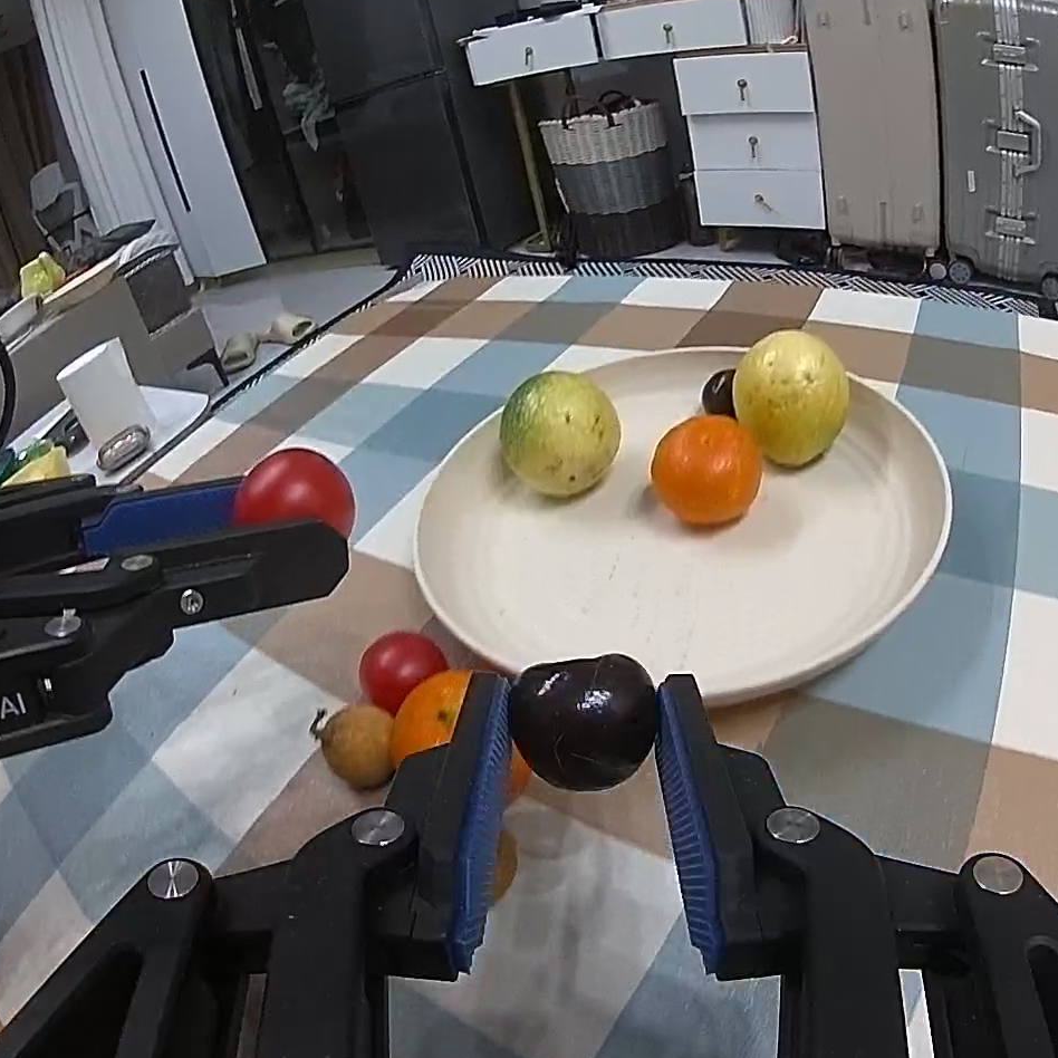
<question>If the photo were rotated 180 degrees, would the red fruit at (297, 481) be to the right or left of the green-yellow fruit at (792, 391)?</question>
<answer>right</answer>
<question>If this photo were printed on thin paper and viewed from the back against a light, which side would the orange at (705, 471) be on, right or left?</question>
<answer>left</answer>
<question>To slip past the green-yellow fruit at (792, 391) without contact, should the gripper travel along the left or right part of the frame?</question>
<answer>left</answer>
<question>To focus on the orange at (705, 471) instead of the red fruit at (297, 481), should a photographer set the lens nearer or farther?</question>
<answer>farther</answer>
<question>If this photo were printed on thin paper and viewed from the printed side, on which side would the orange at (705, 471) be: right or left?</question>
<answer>right</answer>
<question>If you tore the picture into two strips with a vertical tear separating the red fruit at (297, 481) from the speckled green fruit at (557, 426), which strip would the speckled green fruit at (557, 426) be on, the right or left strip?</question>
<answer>right</answer>
